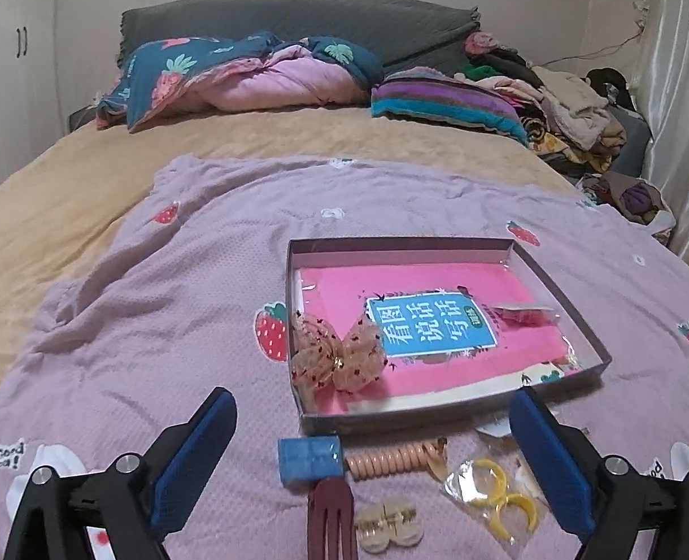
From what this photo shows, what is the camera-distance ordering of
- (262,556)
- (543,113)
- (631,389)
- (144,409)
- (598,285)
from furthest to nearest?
(543,113), (598,285), (631,389), (144,409), (262,556)

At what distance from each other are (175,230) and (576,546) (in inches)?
22.31

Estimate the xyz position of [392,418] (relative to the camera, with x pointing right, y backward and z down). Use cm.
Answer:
(3.3, -22.9, 9.7)

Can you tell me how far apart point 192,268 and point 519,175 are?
80.3 centimetres

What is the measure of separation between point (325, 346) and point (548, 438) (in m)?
0.22

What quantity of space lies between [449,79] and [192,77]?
3.118 feet

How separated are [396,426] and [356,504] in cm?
6.7

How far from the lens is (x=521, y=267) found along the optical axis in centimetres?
42.3

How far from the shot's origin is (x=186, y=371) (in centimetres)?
28.1

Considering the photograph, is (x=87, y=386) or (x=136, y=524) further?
(x=87, y=386)

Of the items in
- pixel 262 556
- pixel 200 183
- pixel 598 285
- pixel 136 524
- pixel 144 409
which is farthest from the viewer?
pixel 200 183

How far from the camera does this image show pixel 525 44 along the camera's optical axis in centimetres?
166.6

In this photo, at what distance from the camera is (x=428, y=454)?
0.723 feet

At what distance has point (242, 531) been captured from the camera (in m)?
0.18

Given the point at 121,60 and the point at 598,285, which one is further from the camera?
the point at 121,60

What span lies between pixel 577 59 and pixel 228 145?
2297mm

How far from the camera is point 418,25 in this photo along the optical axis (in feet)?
5.30

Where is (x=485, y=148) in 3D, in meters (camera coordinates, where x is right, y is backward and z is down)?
(0.427, -0.956, -0.410)

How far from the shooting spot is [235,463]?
0.715 feet

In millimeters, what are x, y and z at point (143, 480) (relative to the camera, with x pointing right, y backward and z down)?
(-49, -62, 46)

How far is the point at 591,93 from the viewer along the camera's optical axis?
140.4 centimetres

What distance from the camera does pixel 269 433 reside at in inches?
9.60

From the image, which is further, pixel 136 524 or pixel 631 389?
pixel 631 389
